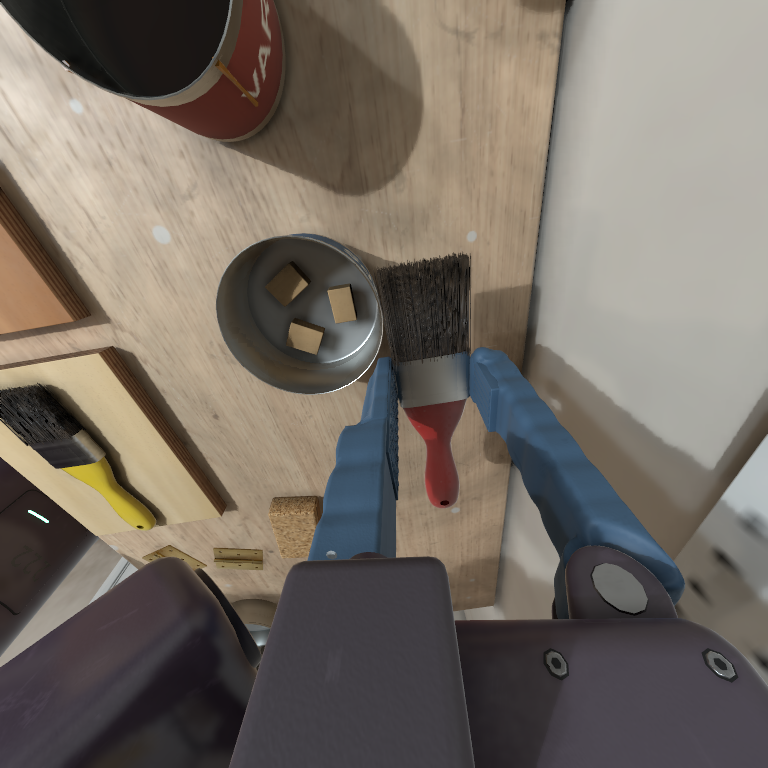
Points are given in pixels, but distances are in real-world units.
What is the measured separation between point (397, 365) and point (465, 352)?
44 mm

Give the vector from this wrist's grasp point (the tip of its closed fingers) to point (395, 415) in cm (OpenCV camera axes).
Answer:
(-0.2, 2.3, -3.9)

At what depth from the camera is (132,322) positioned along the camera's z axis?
261 mm

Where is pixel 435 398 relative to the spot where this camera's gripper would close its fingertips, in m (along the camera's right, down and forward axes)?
(0.027, 0.015, -0.008)

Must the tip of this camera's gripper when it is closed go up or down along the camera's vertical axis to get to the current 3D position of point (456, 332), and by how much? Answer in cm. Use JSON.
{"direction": "up", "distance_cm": 2.7}

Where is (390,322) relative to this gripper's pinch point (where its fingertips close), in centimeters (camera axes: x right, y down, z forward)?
(-0.5, -3.2, -3.7)

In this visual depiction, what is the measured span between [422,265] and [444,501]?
0.213 meters

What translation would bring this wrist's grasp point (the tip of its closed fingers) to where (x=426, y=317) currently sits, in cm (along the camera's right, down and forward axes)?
(1.6, -3.5, -3.8)

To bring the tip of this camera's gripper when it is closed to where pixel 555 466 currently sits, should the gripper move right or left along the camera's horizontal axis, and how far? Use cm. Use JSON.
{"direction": "right", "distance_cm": 5.4}

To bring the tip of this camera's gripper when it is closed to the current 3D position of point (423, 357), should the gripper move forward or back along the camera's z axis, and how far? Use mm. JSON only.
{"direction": "back", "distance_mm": 24}

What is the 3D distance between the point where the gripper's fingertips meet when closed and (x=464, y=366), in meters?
0.049

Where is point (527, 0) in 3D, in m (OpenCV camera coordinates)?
(0.090, -0.240, 0.175)

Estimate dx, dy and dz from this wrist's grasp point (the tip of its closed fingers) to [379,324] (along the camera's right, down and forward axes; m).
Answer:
(-0.012, -0.045, 0.028)

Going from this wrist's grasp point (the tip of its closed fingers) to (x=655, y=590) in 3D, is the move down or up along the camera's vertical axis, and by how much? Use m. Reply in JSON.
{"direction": "down", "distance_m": 0.056}

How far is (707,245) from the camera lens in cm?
12.6

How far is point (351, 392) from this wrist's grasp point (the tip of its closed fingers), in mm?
121

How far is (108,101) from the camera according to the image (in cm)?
18.6

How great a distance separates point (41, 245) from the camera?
22.4cm

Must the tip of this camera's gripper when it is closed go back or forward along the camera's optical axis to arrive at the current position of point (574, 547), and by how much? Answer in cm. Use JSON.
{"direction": "back", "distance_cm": 11.9}

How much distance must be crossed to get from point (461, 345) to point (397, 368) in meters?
0.043
